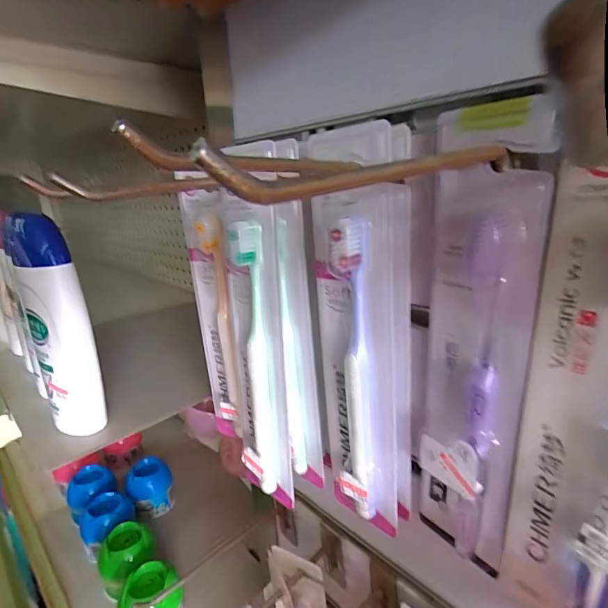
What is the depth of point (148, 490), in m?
0.572
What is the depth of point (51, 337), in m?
0.294
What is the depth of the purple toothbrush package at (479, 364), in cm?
19.5
